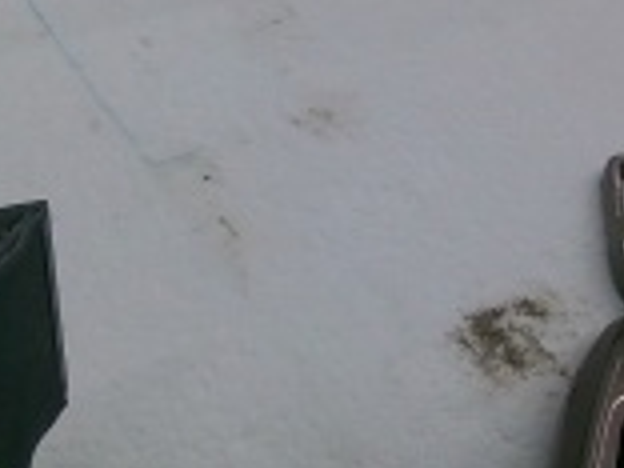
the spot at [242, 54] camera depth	23.1 cm
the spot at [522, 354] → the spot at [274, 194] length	6.6 cm
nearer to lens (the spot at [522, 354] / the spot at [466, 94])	The spot at [522, 354]
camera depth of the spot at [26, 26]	23.4 cm
